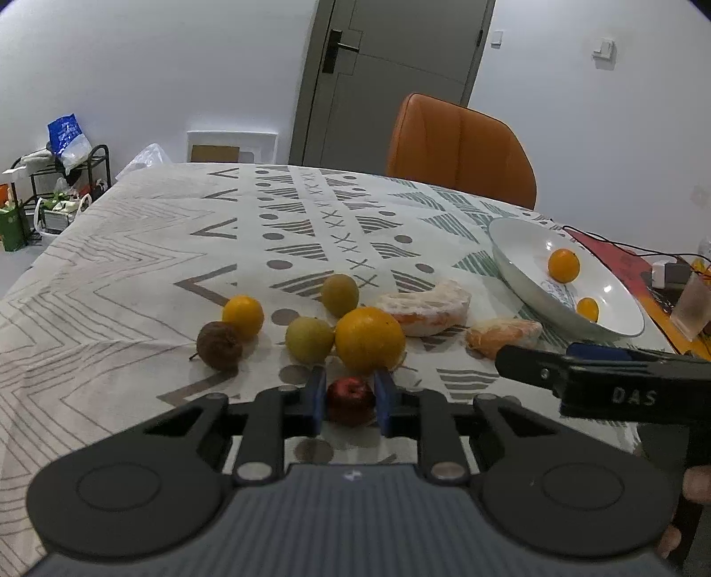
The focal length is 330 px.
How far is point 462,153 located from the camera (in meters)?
0.776

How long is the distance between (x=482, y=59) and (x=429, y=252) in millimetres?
1731

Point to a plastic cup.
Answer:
(690,306)

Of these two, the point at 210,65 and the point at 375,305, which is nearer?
the point at 375,305

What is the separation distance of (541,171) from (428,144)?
2.394 feet

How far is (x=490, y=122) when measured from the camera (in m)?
0.773

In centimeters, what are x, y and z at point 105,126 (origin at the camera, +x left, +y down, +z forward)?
(128.1, -88.1, 117.7)

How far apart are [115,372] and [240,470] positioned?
0.133 metres

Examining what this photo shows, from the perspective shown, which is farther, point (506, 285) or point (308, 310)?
point (506, 285)

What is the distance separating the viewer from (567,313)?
0.226 meters

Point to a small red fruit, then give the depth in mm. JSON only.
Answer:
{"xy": [351, 400], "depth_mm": 128}

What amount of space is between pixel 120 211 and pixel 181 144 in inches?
56.61

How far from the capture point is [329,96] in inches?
55.51

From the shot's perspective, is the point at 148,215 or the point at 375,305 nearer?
the point at 375,305

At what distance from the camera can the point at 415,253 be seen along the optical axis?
0.308m

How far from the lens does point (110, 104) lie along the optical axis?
1120 millimetres

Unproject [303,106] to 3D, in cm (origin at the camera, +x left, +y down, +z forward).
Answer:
(23.8, -93.1, 141.5)

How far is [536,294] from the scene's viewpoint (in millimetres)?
244

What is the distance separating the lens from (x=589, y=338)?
240 mm

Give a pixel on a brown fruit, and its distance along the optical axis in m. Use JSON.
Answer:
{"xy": [219, 345], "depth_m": 0.157}
